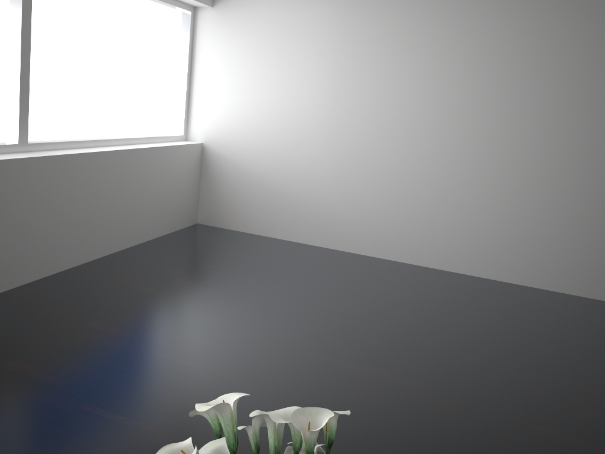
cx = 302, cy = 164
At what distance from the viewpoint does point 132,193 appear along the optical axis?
449 cm

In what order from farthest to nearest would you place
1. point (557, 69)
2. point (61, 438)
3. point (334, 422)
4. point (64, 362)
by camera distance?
point (557, 69), point (64, 362), point (61, 438), point (334, 422)

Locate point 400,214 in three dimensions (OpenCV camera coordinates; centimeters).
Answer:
(91, 46, 483)

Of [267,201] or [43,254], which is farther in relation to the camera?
[267,201]

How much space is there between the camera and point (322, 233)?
511 cm

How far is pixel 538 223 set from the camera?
443 cm

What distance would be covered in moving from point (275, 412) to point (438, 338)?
2.43 m

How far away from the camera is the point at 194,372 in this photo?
2.62 meters

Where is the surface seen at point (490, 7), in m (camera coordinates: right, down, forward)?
(1.60, -1.33, 4.42)

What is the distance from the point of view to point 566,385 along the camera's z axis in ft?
9.33

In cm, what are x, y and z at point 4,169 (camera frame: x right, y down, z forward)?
(-187, 3, 327)

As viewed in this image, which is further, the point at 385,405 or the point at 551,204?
the point at 551,204

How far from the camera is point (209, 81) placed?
5.40 m

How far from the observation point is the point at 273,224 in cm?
528

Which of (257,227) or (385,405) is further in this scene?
(257,227)

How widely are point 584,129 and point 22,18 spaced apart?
14.1 feet

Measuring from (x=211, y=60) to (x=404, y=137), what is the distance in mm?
2142

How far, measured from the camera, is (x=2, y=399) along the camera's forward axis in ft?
7.42

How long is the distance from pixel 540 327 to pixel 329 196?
7.07 ft

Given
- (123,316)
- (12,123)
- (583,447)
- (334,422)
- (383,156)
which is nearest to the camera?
(334,422)

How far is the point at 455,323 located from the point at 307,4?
10.3ft

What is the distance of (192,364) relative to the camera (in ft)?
8.86

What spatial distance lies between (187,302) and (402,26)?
2986 millimetres
